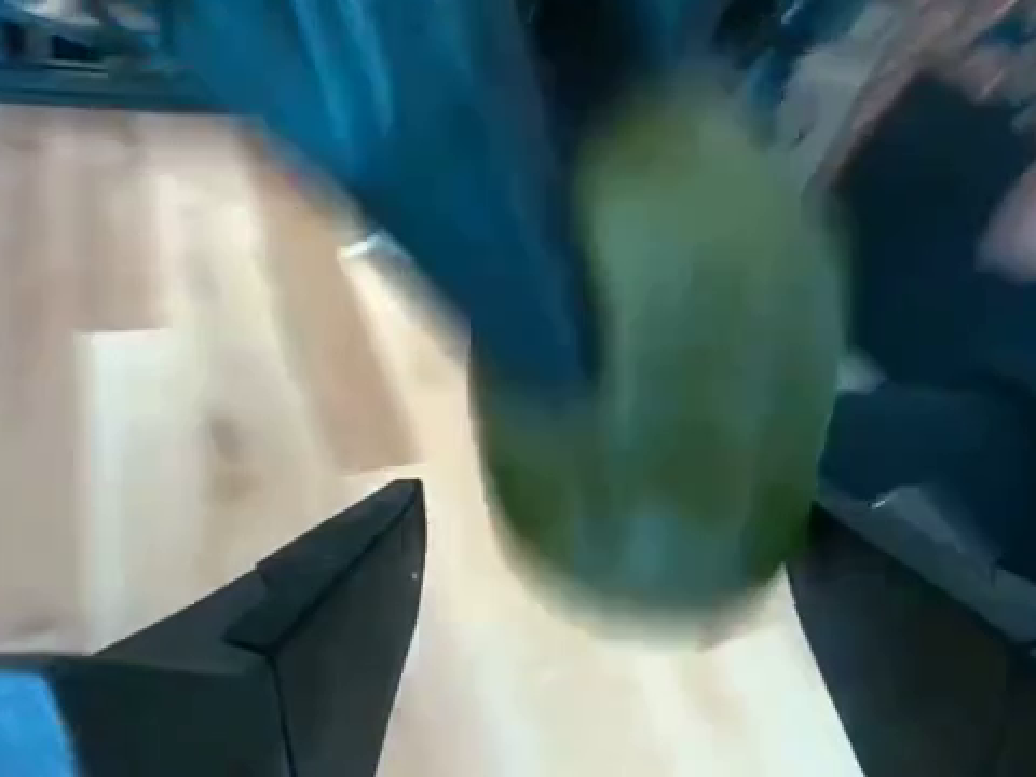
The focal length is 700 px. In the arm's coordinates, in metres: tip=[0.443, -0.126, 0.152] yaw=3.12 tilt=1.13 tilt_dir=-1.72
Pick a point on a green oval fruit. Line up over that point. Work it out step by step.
Green oval fruit: at (652, 475)
Where the gripper would land: (608, 516)
Error right in the picture ~ -0.005 m (measured parallel to the ground, though from here the point appears right of the landing spot)
Error up in the picture ~ -0.013 m (measured parallel to the ground, though from here the point appears above the landing spot)
Picture right, in the arm's axes = (cos(yaw), sin(yaw)) = (cos(3.12), sin(3.12)) = (-1.000, 0.022)
Picture up, in the arm's axes = (-sin(yaw), cos(yaw)) = (-0.022, -1.000)
Move = error right * picture right + error up * picture up = -0.005 * (-1.000, 0.022) + (-0.013) * (-0.022, -1.000) = (0.005, 0.013) m
Goal = tip + move = (0.443, -0.126) + (0.005, 0.013) = (0.448, -0.113) m
Distance to move = sqrt(0.005**2 + 0.013**2) = 0.014 m
Lined up before the move (within 0.02 m)? 0.014 < 0.02, so yes
